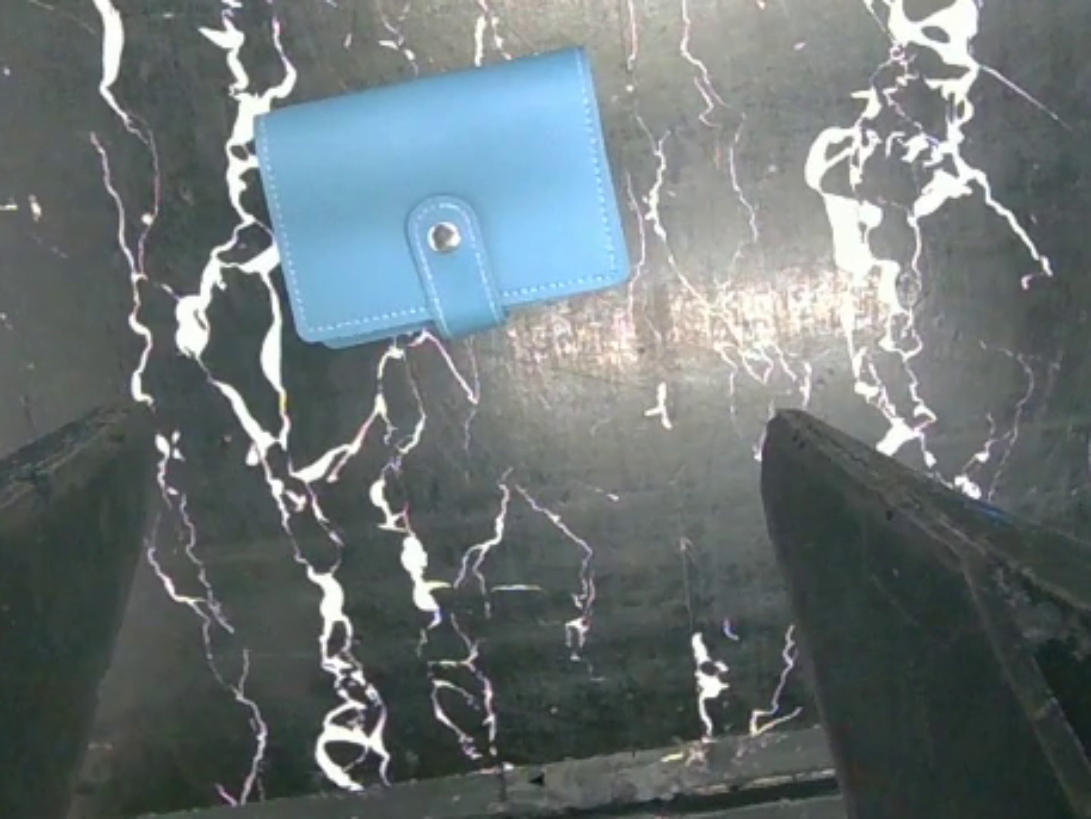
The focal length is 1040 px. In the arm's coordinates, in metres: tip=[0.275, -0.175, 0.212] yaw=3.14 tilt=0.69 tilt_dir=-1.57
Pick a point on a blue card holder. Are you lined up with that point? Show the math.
Blue card holder: at (433, 175)
Where the gripper would land if it went straight down: (462, 266)
Error right in the picture ≈ -0.009 m
Error up in the picture ≈ 0.027 m
Picture right, in the arm's axes = (cos(yaw), sin(yaw)) = (cos(3.14), sin(3.14)) = (-1.000, 0.002)
Picture up, in the arm's axes = (-sin(yaw), cos(yaw)) = (-0.002, -1.000)
Move = error right * picture right + error up * picture up = -0.009 * (-1.000, 0.002) + 0.027 * (-0.002, -1.000) = (0.009, -0.027) m
New position = tip + move = (0.275, -0.175) + (0.009, -0.027) = (0.284, -0.202) m
Distance to move = sqrt(0.009^2 + (-0.027)^2) = 0.028 m
Lined up (within 0.02 m)? 0.028 >= 0.02, so no
